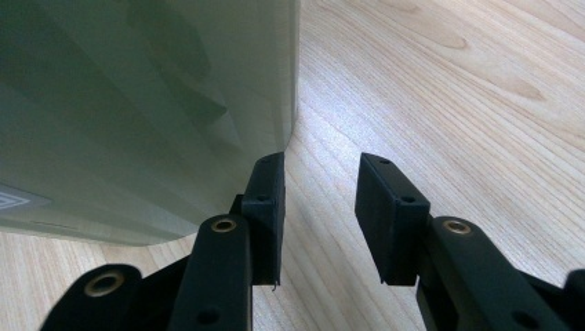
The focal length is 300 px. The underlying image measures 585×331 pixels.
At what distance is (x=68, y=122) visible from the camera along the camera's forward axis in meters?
0.060

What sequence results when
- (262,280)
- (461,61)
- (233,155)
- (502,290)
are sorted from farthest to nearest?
(461,61) > (233,155) > (262,280) > (502,290)

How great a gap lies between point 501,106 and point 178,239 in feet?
0.600

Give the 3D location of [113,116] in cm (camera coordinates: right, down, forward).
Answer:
(-4.0, -1.1, 6.7)

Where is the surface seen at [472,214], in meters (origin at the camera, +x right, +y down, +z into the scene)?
(0.085, 0.023, 0.139)

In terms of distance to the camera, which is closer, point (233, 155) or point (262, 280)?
point (262, 280)

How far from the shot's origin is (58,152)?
65mm

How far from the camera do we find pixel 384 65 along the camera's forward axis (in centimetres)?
18.2

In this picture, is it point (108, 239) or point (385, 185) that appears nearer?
point (385, 185)

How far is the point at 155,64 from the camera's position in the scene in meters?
0.066

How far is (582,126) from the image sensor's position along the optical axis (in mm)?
153

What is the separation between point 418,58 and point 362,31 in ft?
0.136

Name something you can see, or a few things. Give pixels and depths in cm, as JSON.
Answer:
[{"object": "green wall", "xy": [138, 104], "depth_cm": 7.0}]

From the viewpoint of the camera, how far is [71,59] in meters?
0.052

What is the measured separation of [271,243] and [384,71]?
0.142m

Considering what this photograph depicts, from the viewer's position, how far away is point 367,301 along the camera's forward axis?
5.02 inches

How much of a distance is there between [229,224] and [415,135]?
12.2cm

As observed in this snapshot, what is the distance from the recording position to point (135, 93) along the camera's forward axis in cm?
6.7
